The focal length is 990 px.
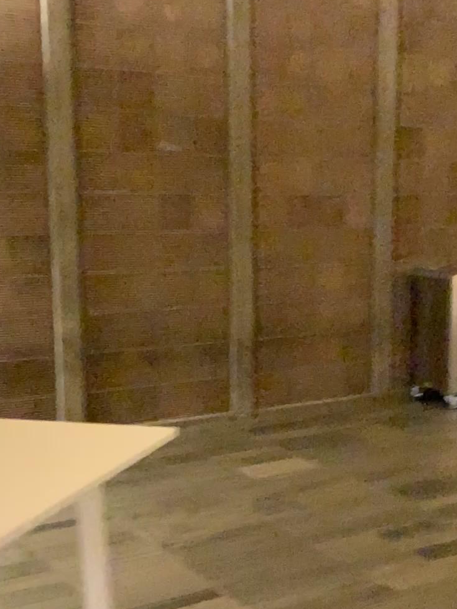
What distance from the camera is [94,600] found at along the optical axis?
1590 mm

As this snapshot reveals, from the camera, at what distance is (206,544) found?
4.41 m

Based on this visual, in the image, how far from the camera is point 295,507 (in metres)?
4.90

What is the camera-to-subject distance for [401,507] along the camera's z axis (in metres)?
4.84

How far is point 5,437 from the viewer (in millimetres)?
1578

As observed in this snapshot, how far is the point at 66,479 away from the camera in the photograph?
4.50 ft
